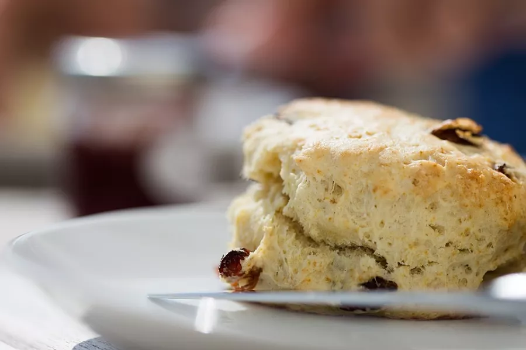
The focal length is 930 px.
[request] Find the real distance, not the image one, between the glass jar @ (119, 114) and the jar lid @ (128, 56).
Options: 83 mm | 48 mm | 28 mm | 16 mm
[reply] 28 mm
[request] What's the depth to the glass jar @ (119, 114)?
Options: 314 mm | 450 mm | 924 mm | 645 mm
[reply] 450 mm
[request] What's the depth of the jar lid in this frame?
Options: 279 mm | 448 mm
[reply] 448 mm
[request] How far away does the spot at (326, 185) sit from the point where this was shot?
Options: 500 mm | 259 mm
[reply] 259 mm
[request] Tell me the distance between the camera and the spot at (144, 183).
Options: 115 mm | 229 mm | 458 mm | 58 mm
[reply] 458 mm
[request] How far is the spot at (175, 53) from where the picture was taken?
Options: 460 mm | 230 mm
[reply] 460 mm
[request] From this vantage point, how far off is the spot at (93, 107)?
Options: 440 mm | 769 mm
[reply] 440 mm
